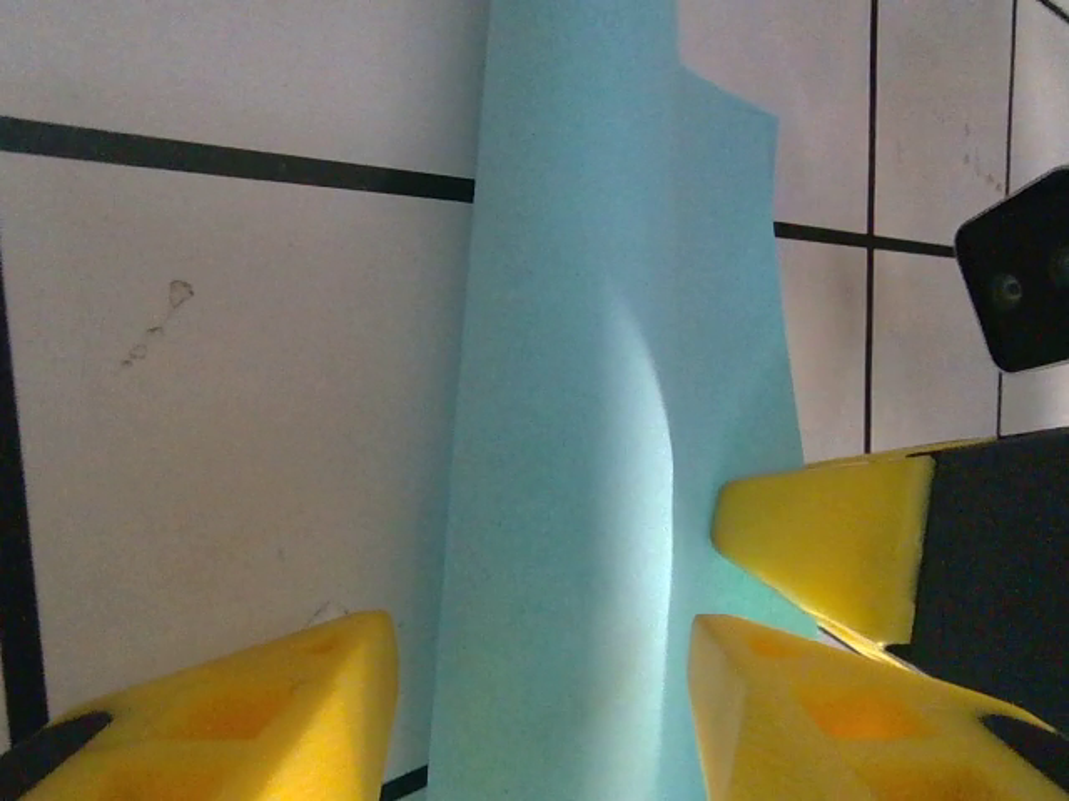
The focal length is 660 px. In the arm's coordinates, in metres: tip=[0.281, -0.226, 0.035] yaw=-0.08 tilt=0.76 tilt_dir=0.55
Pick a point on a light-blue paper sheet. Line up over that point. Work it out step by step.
Light-blue paper sheet: at (625, 374)
Going straight down, the gripper lands at: (469, 607)
Error right in the image ~ 0.024 m
Error up in the image ~ 0.039 m
Image right, in the arm's axes = (cos(yaw), sin(yaw)) = (cos(-0.08), sin(-0.08)) = (0.997, -0.080)
Image up, in the arm's axes = (-sin(yaw), cos(yaw)) = (0.080, 0.997)
Move = error right * image right + error up * image up = 0.024 * (0.997, -0.080) + 0.039 * (0.080, 0.997) = (0.027, 0.037) m
Goal = tip + move = (0.281, -0.226) + (0.027, 0.037) = (0.308, -0.189) m
Length of the move = sqrt(0.027**2 + 0.037**2) = 0.046 m
Lined up already (within 0.02 m)? 0.046 >= 0.02, so no
